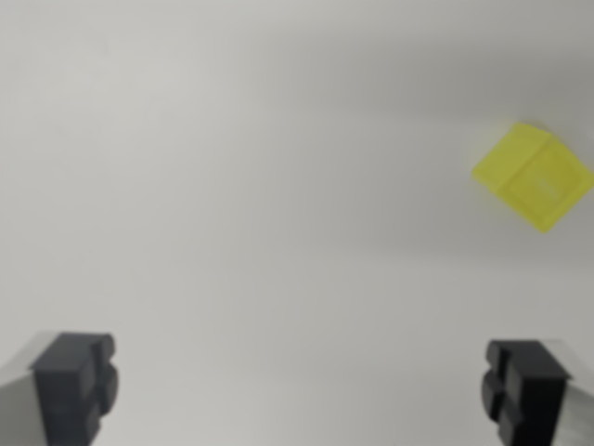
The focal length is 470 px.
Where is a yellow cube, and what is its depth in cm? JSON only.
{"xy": [531, 171], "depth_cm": 33.5}
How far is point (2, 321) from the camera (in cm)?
43.4
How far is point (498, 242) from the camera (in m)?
0.411
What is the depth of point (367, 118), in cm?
37.4
